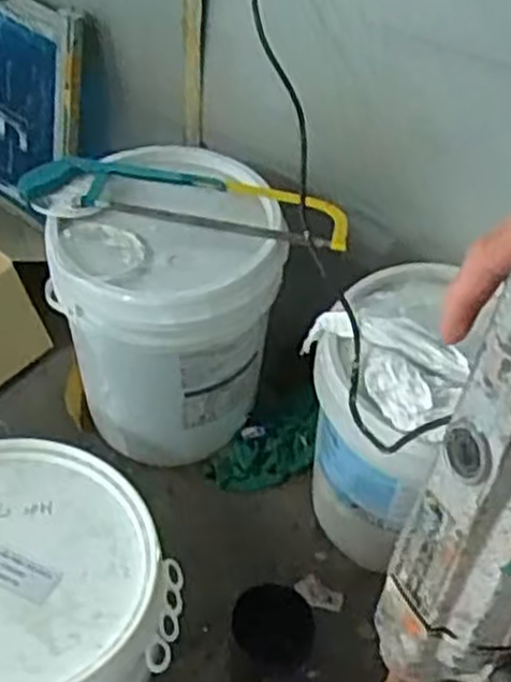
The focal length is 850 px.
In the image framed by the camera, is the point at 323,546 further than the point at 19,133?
No

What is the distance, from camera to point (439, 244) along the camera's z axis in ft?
4.08

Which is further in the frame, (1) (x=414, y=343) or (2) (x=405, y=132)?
(2) (x=405, y=132)

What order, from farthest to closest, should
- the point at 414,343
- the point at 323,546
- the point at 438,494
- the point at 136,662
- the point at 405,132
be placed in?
the point at 323,546 > the point at 405,132 > the point at 414,343 > the point at 136,662 > the point at 438,494

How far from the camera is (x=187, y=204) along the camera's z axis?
119.1 cm

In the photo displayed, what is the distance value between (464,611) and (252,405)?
960 millimetres

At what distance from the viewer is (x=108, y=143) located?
1693 mm

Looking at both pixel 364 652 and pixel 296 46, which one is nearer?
pixel 296 46

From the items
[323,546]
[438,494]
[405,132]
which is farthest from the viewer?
[323,546]

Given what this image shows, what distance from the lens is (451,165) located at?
117.8 cm

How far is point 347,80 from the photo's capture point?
1.10 meters

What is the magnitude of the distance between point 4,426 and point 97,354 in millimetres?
346

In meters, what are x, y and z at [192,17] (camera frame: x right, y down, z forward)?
(-0.092, -0.470, 1.236)

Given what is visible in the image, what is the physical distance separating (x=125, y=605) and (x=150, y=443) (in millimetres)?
532

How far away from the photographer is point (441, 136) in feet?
3.78

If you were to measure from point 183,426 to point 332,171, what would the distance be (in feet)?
1.46

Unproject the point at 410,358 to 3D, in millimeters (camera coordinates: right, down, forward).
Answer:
(183, 20, 1018)

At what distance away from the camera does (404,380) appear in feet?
3.29

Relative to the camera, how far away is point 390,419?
101.2 centimetres

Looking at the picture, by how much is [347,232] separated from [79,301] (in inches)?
14.88

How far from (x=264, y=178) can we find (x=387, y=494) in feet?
1.60

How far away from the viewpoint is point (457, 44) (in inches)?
41.29

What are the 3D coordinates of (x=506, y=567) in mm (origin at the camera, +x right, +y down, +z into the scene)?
(115, 104, 397)
